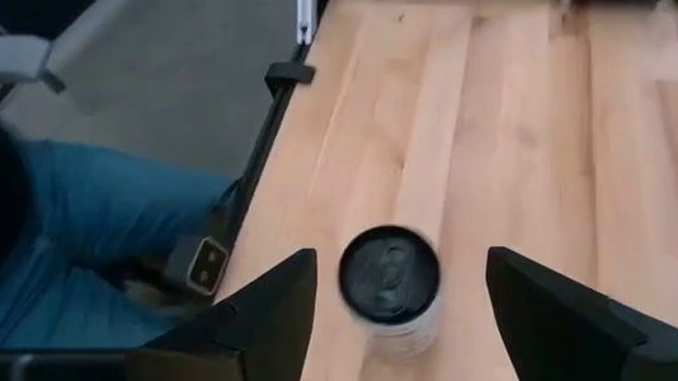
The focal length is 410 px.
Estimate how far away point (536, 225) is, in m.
0.378
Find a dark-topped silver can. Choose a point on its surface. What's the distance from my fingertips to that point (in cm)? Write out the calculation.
Where the fingertips would meet: at (407, 261), depth ≈ 10.9 cm
Dark-topped silver can: at (390, 291), depth ≈ 21.2 cm
Forward = object depth - fingertip depth = 21.2 - 10.9 = 10.3 cm
Right of the fingertips ≈ 0.2 cm
Down from the fingertips ≈ 3.3 cm
Total distance = √(forward² + right² + down²) = √(10.3² + 0.2² + 3.3²) = 10.8 cm
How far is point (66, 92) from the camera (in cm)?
176.8
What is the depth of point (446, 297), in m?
0.358
